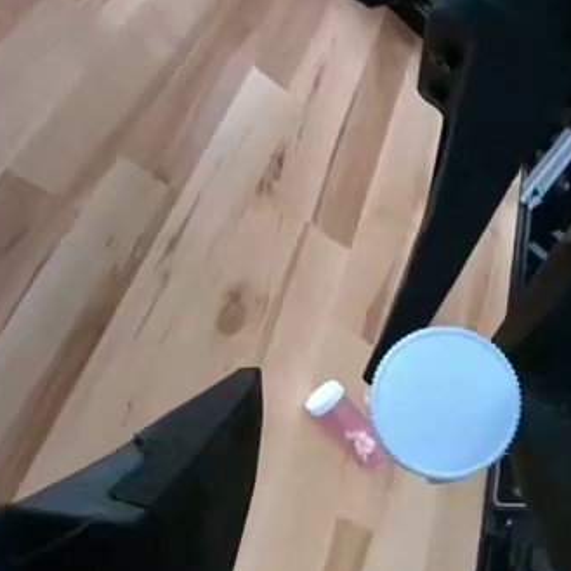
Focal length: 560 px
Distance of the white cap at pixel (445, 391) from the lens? I'd estimate 9.6 cm.
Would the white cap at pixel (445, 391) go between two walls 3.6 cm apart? Yes.
